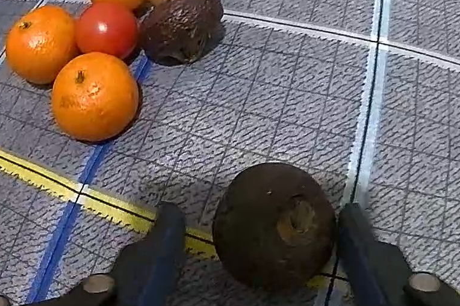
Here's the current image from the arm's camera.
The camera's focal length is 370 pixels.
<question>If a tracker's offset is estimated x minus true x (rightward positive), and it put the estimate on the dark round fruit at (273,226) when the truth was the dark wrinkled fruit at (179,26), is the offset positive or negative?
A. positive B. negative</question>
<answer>A.</answer>
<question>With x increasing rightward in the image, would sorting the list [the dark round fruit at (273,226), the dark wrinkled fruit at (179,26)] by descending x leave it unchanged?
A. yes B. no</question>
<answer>A.</answer>
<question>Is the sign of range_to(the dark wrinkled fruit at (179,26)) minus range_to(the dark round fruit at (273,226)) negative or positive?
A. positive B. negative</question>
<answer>A.</answer>
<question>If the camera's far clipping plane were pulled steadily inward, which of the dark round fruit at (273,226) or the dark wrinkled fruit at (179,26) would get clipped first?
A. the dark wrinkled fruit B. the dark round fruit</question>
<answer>A.</answer>
